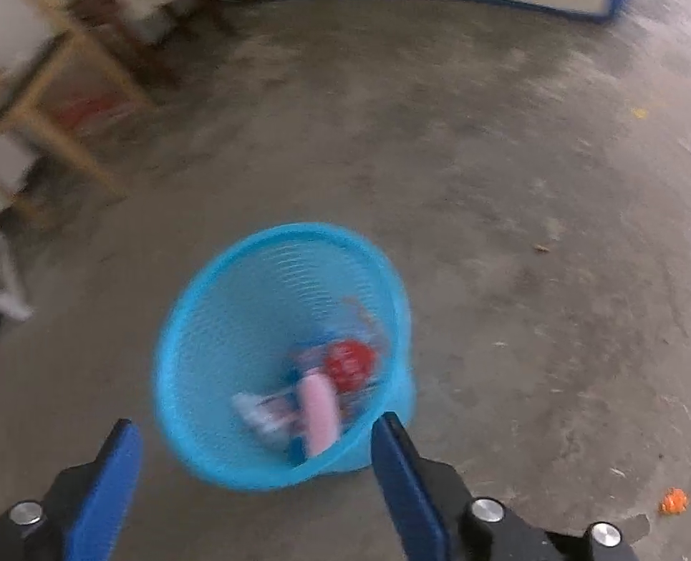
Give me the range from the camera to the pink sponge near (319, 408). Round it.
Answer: 48 cm
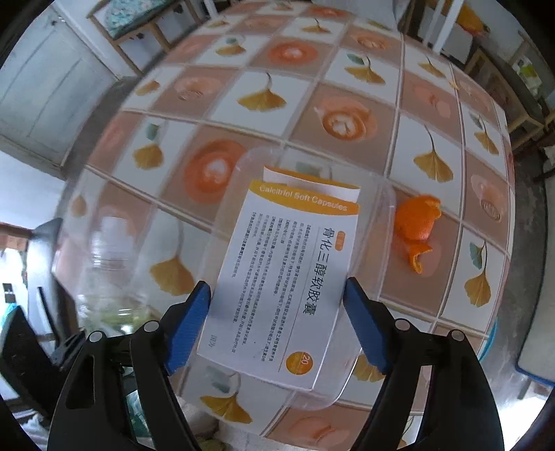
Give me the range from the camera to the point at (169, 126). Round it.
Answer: 22 cm
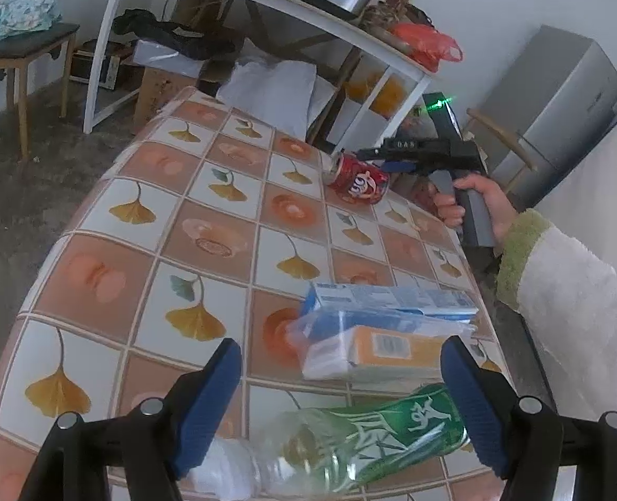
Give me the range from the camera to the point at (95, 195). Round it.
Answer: 30 cm
